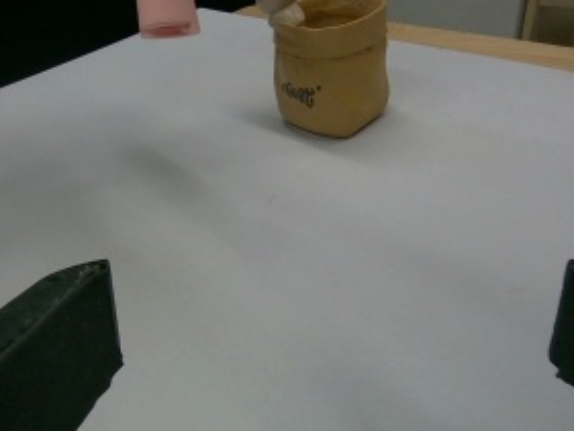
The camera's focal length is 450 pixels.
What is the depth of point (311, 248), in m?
0.240
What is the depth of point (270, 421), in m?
0.171
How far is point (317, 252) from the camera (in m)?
0.237
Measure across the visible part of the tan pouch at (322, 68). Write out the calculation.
True size ≈ 7.6 cm
Edges: (274, 68), (385, 68)
Size in the image = 385 - 274 = 111 px
